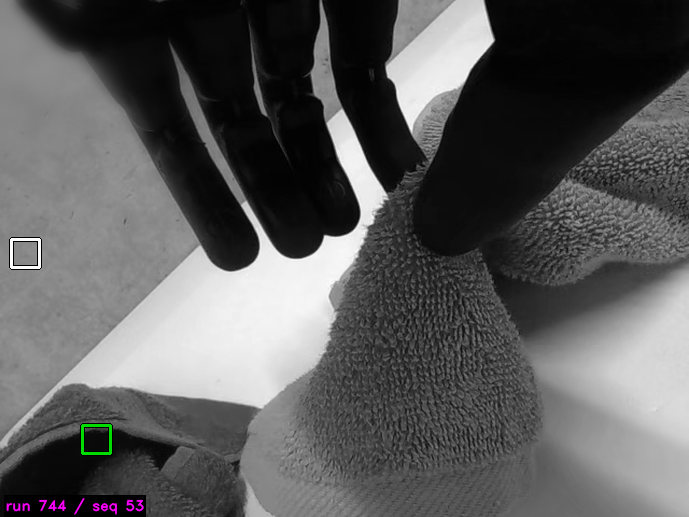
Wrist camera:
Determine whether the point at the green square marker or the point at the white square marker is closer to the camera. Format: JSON {"answer": "point at the green square marker"}
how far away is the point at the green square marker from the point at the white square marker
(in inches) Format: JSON {"answer_in": 19.3}
